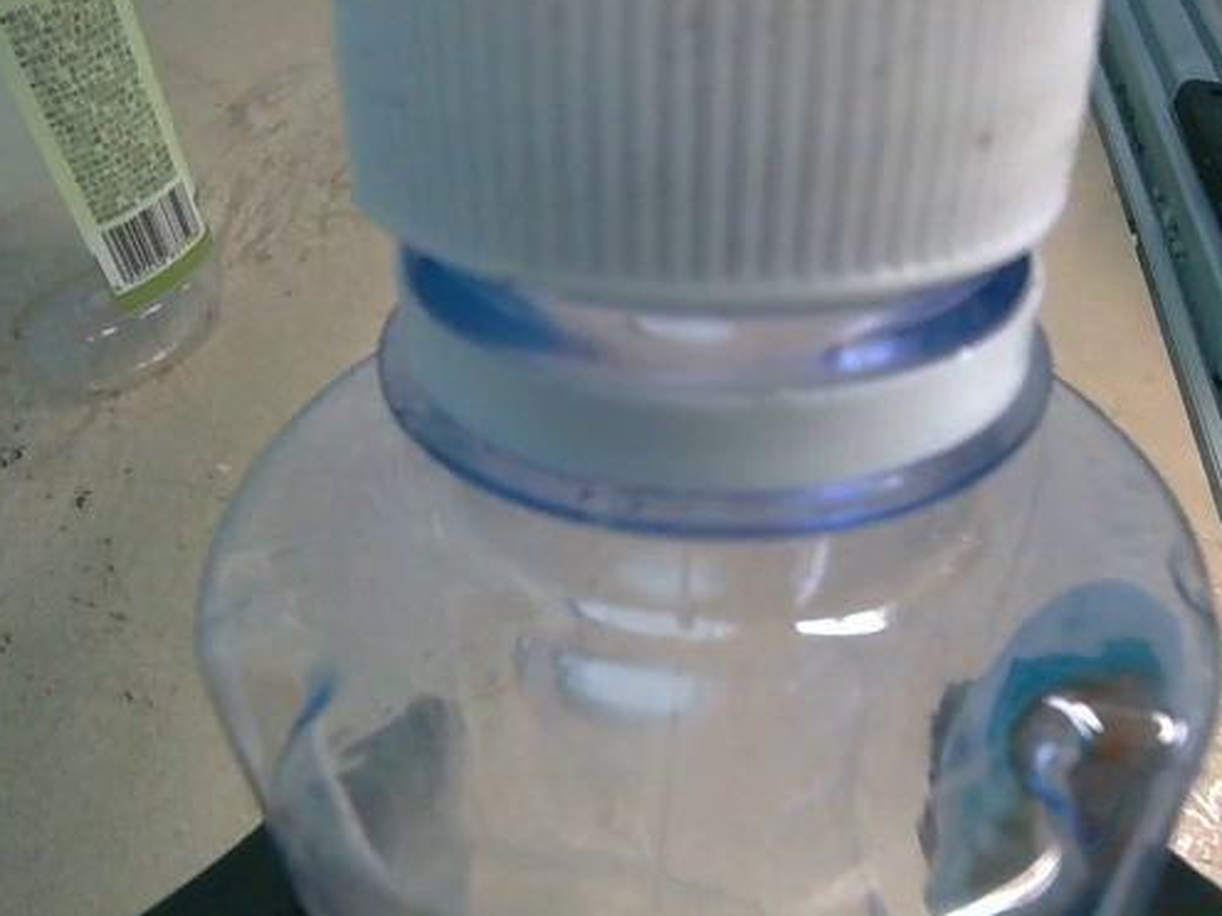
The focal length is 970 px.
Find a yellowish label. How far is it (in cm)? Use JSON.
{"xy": [62, 33], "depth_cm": 19.9}
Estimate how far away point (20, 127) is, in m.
0.20
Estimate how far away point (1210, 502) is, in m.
0.28
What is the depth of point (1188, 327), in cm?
33.5
